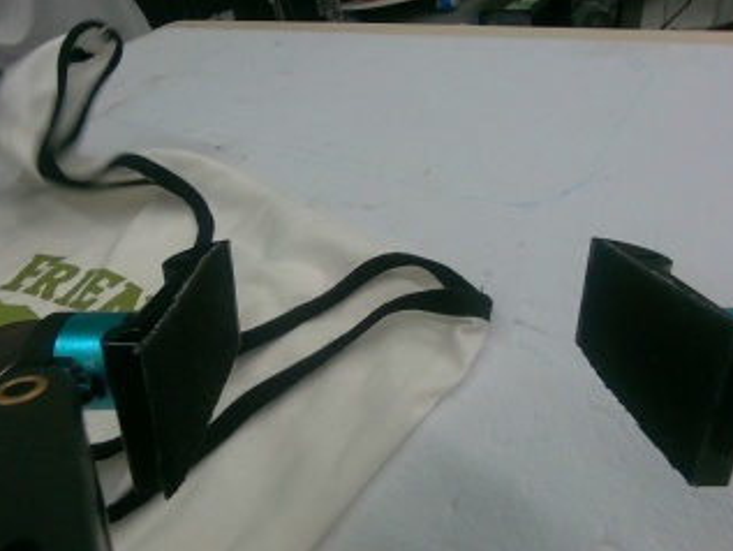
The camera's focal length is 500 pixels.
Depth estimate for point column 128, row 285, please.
It's 23.7 cm away.
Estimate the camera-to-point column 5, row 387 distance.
6.4 cm.
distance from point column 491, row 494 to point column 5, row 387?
Roughly 12.0 cm in a straight line.
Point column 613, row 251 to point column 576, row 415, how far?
7.8 cm or so.
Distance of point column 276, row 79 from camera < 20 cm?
nope
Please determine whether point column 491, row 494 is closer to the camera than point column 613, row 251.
nope
